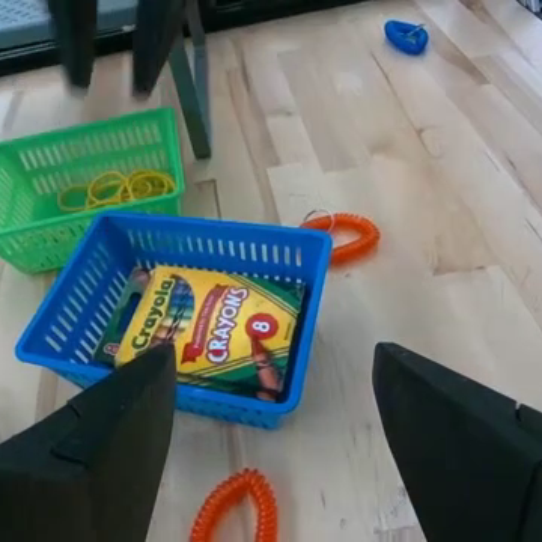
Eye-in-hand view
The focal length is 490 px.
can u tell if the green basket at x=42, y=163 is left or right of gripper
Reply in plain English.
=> For alignment with the green basket at x=42, y=163, the direction of travel is left.
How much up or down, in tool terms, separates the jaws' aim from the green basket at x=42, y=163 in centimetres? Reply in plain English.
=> Aligning the fingers with the green basket at x=42, y=163, as seen in the wrist camera, takes a vertical move of 0.5 cm up.
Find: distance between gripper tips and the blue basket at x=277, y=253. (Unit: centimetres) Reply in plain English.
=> Distance from the fingertips to the blue basket at x=277, y=253: 19.0 cm.
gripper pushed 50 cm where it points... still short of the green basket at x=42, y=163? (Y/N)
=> N.
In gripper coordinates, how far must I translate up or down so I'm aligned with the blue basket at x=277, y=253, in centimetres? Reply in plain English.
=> The up/down move of the end effector in its own frame that lines it up with the blue basket at x=277, y=253 is 3.3 cm down.
